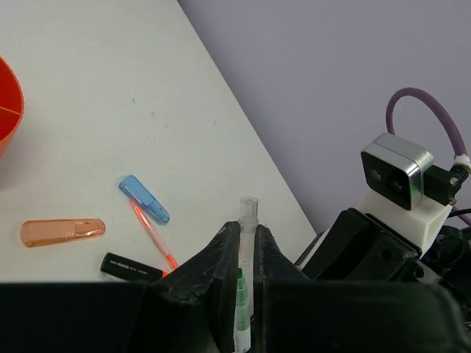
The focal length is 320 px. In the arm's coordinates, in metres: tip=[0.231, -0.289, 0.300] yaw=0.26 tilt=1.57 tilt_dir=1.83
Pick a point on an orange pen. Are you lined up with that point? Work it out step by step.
Orange pen: pixel (139, 212)
Spot straight below the gripper: (43, 344)
Error right in the picture ~ 0.048 m
Error up in the picture ~ 0.179 m
Picture right, in the arm's axes = (cos(yaw), sin(yaw)) = (cos(0.26), sin(0.26)) = (0.966, 0.257)
Picture up, in the arm's axes = (-sin(yaw), cos(yaw)) = (-0.257, 0.966)
Move = error right * picture right + error up * picture up = 0.048 * (0.966, 0.257) + 0.179 * (-0.257, 0.966) = (0.000, 0.185) m
New position = tip + move = (0.231, -0.289) + (0.000, 0.185) = (0.231, -0.104) m
Length of the move = sqrt(0.000**2 + 0.185**2) = 0.185 m
Lined up (within 0.02 m)? 0.185 >= 0.02, so no
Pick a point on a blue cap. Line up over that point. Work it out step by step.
Blue cap: pixel (130, 185)
Spot straight below the gripper: (43, 344)
Error right in the picture ~ 0.022 m
Error up in the picture ~ 0.205 m
Picture right, in the arm's axes = (cos(yaw), sin(yaw)) = (cos(0.26), sin(0.26)) = (0.966, 0.257)
Picture up, in the arm's axes = (-sin(yaw), cos(yaw)) = (-0.257, 0.966)
Move = error right * picture right + error up * picture up = 0.022 * (0.966, 0.257) + 0.205 * (-0.257, 0.966) = (-0.031, 0.204) m
New position = tip + move = (0.231, -0.289) + (-0.031, 0.204) = (0.200, -0.085) m
Length of the move = sqrt((-0.031)**2 + 0.204**2) = 0.206 m
Lined up before moving (within 0.02 m)? 0.206 >= 0.02, so no
